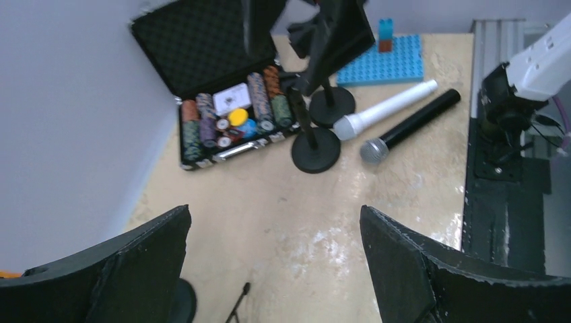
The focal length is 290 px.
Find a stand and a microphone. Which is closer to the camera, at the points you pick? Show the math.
Stand: at (332, 104), depth ≈ 65.3 cm
Microphone: at (375, 148), depth ≈ 54.8 cm
Compare the depths: 54.8 < 65.3
Answer: microphone
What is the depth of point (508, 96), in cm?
42.2
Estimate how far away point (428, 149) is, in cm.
57.2
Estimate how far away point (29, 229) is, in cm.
53.5
